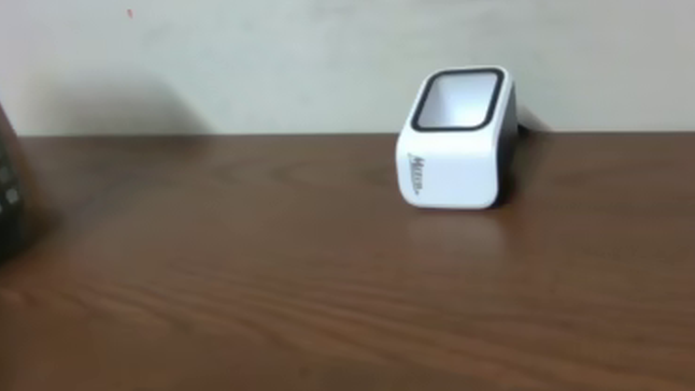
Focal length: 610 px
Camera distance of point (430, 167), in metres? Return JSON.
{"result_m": 0.492}
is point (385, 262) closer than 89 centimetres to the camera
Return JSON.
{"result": true}
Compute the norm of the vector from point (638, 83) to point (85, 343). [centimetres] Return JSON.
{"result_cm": 51.6}
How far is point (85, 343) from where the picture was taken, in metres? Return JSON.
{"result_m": 0.461}
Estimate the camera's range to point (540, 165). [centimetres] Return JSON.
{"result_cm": 54.3}
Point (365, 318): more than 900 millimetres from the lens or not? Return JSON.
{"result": false}
